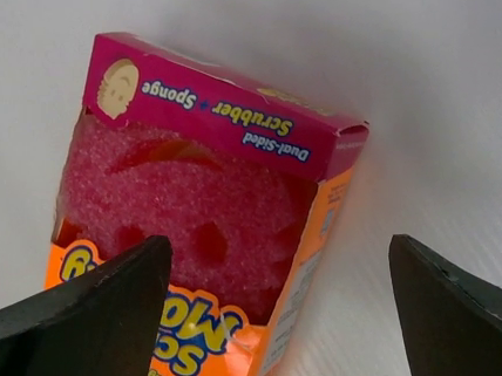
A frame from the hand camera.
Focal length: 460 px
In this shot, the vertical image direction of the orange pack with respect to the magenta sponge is down.
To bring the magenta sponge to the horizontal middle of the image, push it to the right.
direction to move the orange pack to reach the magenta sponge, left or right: left
